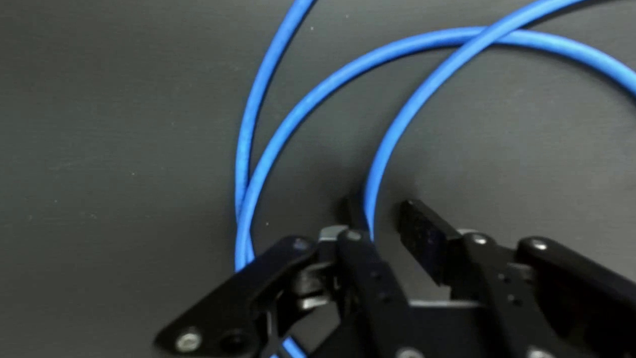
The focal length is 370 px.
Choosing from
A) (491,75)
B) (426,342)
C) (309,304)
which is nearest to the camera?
(426,342)

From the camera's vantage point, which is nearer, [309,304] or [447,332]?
[447,332]

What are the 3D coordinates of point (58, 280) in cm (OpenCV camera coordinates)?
(-14.2, 5.6, 20.3)

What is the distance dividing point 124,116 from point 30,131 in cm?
5.0

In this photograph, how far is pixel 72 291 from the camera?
0.204 metres

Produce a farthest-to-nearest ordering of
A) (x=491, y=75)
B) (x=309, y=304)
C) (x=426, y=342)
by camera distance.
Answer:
(x=491, y=75)
(x=309, y=304)
(x=426, y=342)

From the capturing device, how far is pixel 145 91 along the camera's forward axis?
0.551ft

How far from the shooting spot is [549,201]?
0.163 m

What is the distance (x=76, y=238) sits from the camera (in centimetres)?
19.4

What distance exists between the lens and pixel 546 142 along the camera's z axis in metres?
0.155

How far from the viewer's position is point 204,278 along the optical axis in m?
0.193

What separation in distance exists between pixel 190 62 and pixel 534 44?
0.463ft

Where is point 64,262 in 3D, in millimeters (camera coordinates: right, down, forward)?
(-136, 45, 199)

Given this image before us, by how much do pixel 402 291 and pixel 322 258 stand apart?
0.030m

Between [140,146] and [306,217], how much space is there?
0.086 m

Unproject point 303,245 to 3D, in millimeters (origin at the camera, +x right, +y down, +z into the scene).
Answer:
(-5, 22, 120)

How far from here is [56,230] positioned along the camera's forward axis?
0.194m

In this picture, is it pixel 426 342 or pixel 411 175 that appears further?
pixel 411 175

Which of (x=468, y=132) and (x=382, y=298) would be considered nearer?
(x=382, y=298)

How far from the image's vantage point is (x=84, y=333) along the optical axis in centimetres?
21.1

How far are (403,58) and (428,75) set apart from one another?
1.3cm

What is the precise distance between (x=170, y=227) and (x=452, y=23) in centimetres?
15.9

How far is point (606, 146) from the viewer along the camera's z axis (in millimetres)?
154
